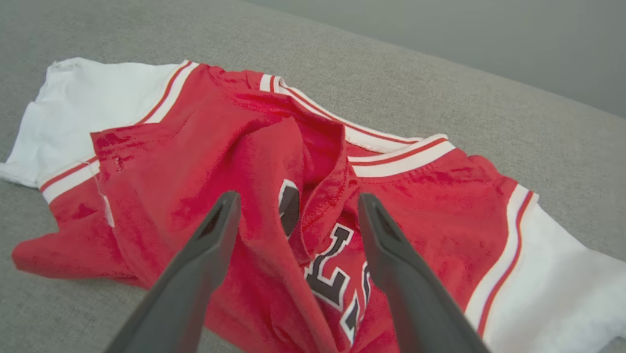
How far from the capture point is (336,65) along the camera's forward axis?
11.82 inches

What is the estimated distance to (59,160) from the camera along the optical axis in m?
0.20

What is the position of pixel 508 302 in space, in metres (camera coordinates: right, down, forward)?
(0.125, 0.081, 0.198)

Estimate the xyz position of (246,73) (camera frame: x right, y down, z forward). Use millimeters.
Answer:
(-60, -91, 257)

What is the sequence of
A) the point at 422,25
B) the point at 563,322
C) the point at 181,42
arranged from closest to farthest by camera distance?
the point at 563,322
the point at 181,42
the point at 422,25

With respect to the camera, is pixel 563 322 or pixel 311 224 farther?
pixel 563 322

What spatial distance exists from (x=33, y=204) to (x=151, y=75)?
140 millimetres

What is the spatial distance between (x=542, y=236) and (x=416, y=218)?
10.0cm

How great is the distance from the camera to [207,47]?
0.948 ft

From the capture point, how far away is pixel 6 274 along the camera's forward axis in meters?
0.17

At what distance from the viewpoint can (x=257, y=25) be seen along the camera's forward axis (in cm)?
32.5

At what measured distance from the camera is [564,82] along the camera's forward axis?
497 millimetres

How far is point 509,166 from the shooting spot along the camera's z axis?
25.7cm

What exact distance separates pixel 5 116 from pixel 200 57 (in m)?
0.17

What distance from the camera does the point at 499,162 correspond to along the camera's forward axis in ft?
0.85

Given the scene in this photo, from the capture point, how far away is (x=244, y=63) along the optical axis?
0.925 feet

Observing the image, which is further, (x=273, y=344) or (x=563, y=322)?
(x=563, y=322)

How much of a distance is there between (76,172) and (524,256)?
0.32 m

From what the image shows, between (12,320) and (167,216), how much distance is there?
0.13 meters

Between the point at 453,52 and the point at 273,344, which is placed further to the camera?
the point at 453,52

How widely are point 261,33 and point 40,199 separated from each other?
25.4 centimetres

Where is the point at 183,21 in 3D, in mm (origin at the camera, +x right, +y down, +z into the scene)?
(-143, -171, 309)

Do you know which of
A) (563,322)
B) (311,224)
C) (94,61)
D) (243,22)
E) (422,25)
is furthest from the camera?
(422,25)
